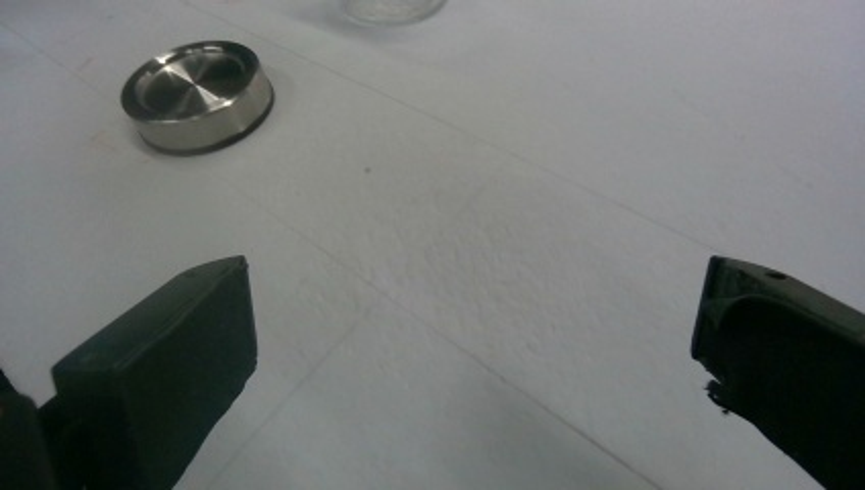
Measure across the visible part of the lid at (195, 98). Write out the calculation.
Real size ≈ 6.8 cm
Endpoints: (137, 128), (261, 66)
Size in pixels = √((261 - 137)² + (128 - 66)²) = 139 px
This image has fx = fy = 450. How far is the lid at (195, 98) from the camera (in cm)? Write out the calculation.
Depth = focal length × real size / size in pixels = 450 × 6.8 / 139 = 22.0 cm
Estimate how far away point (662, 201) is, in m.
0.19
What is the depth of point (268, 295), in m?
0.18
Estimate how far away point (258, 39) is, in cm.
28.3
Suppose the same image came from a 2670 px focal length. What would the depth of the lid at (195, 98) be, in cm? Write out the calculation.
Depth = focal length × real size / size in pixels = 2670 × 6.8 / 139 = 130.6 cm
